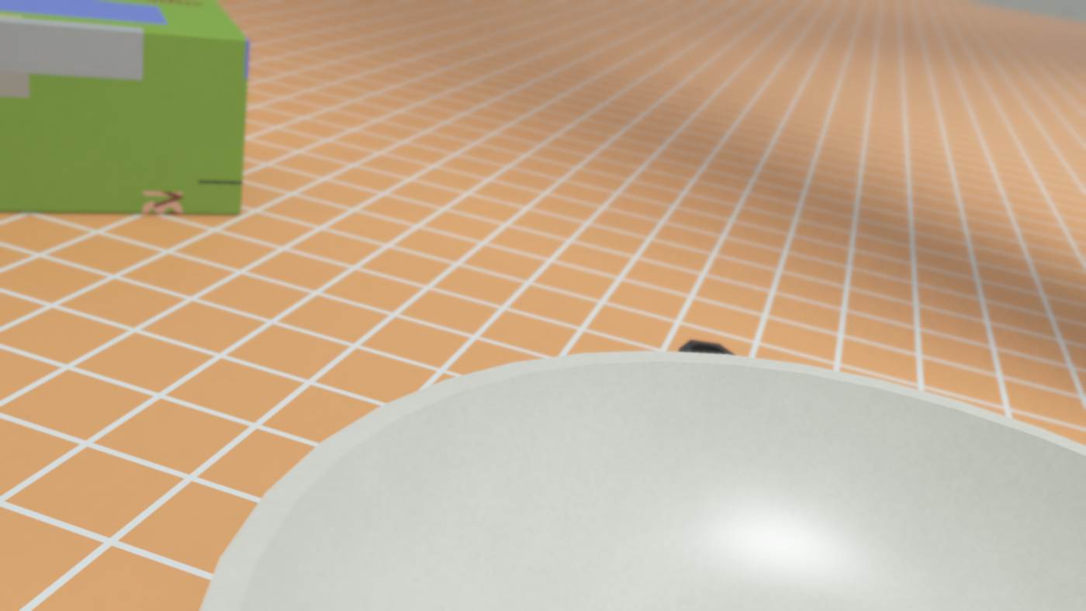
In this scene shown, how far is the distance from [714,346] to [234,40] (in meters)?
0.117

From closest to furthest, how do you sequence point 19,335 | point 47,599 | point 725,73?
point 47,599 < point 19,335 < point 725,73

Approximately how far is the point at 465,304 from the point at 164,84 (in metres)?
0.078

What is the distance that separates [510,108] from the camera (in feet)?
1.254

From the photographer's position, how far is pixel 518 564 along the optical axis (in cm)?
12.2

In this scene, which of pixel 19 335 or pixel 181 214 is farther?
pixel 181 214

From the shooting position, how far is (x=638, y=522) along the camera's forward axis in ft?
0.435

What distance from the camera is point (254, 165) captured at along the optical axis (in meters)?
0.276

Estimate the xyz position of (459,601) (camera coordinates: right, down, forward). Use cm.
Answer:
(-0.9, 3.1, 11.4)

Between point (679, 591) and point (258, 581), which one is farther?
point (679, 591)

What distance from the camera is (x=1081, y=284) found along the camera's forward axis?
29.4 centimetres

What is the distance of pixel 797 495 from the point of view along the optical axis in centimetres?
13.9

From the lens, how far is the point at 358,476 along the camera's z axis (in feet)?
0.355

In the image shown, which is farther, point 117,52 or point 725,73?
point 725,73

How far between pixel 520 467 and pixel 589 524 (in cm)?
1.1

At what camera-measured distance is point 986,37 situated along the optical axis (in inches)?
36.54

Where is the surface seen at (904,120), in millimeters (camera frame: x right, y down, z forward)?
(164, -84, 488)

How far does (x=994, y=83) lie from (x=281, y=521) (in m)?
0.655

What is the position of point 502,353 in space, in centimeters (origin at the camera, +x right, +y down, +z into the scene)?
(-0.7, 0.9, 19.6)

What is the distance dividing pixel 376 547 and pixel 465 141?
23.6cm

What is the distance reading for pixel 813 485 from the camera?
0.458 feet

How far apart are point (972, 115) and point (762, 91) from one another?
0.115 meters

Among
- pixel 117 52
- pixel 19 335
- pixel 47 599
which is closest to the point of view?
pixel 47 599
